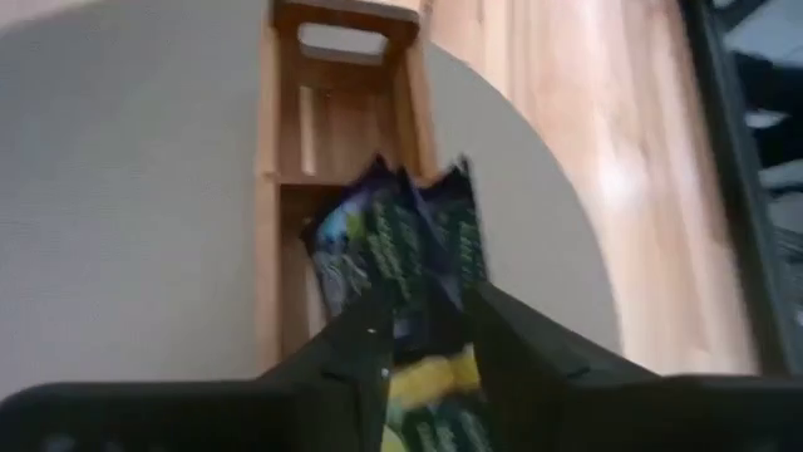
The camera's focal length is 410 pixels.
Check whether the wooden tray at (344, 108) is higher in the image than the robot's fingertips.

yes

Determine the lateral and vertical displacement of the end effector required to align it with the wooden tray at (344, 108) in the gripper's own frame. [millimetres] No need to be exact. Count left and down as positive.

[41, -38]

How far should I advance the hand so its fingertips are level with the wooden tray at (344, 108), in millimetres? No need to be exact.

140

